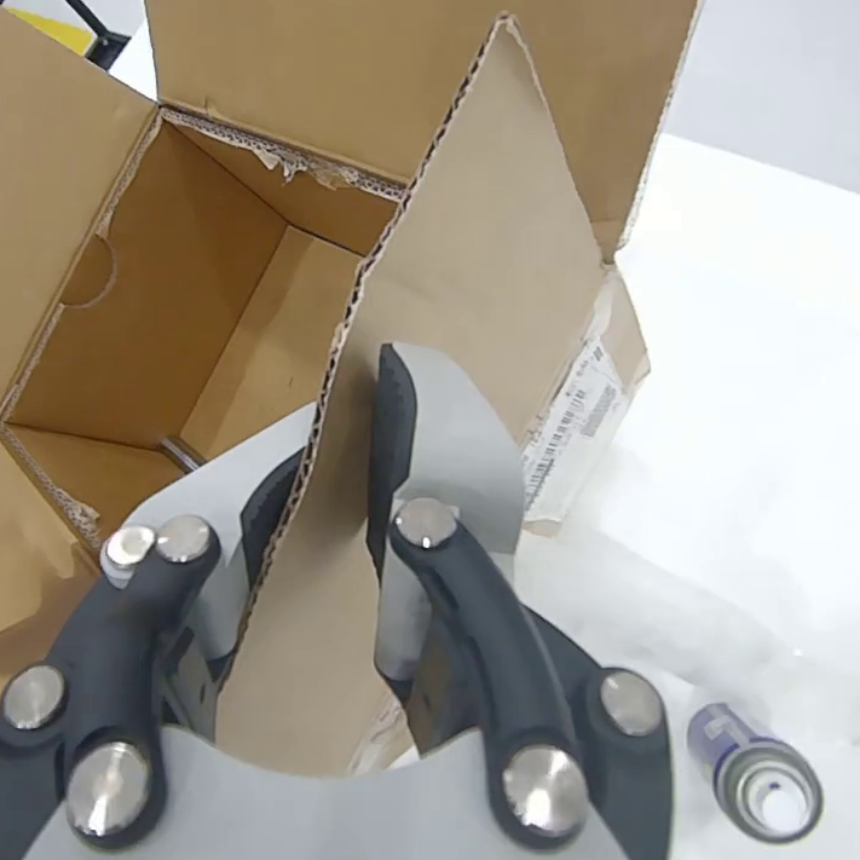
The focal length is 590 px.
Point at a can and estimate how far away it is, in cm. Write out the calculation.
Position in the image: (766, 784)
Edge pixels: (720, 805), (783, 741)
Size in pixels = √((783 - 720)² + (805 - 741)²) = 90 px
True size ≈ 4.1 cm
Depth = focal length × true size / size in pixels = 590 × 4.1 / 90 = 26.9 cm
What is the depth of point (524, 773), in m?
0.056
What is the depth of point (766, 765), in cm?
25.4
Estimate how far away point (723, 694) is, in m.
0.342
